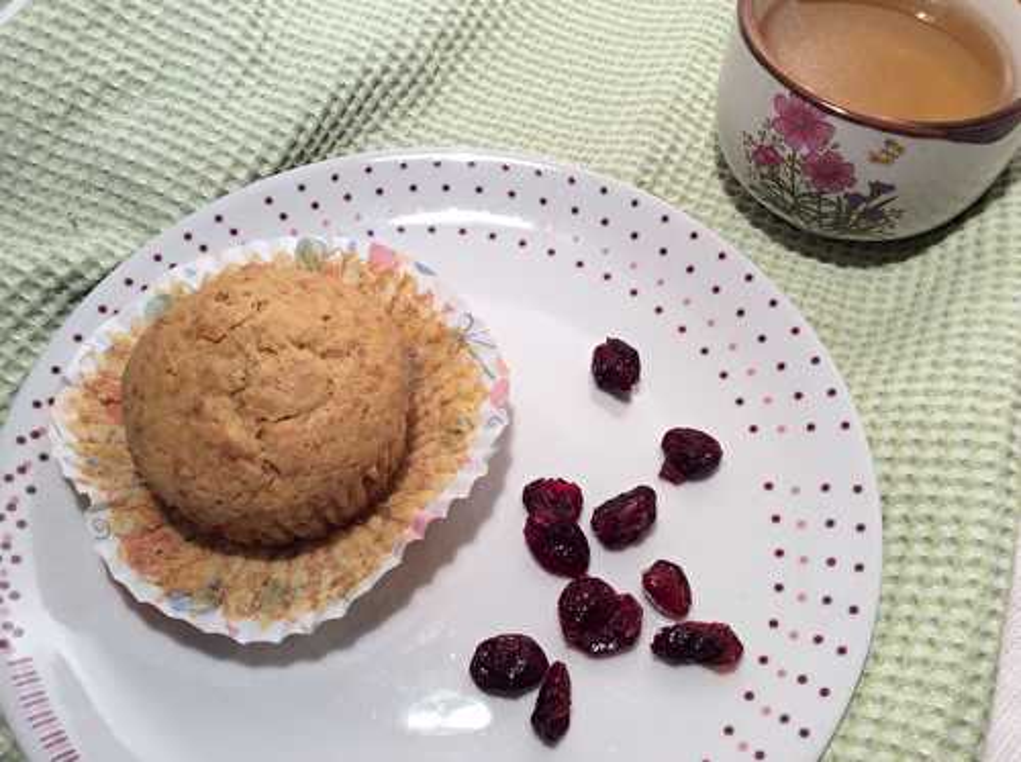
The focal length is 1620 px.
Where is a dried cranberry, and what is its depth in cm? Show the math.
Pixel: (699, 644)
Opposite edges: (652, 642), (744, 648)
Size in the image = sqrt((744 - 652)^2 + (648 - 642)^2) = 92 px
True size ≈ 2.1 cm
Distance = focal length * true size / size in the image = 1620 * 2.1 / 92 = 37.0 cm
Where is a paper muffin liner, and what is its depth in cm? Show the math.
Pixel: (311, 564)
Opposite edges: (94, 544), (499, 356)
Size in the image = sqrt((499 - 94)^2 + (544 - 356)^2) = 447 px
True size ≈ 10.6 cm
Distance = focal length * true size / size in the image = 1620 * 10.6 / 447 = 38.4 cm
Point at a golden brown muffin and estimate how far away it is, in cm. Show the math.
Pixel: (268, 405)
Opposite edges: (129, 448), (407, 362)
Size in the image = sqrt((407 - 129)^2 + (448 - 362)^2) = 291 px
True size ≈ 6.6 cm
Distance = focal length * true size / size in the image = 1620 * 6.6 / 291 = 36.7 cm
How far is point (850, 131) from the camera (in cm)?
40.3
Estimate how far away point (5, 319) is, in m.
0.426
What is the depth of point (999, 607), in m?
0.370
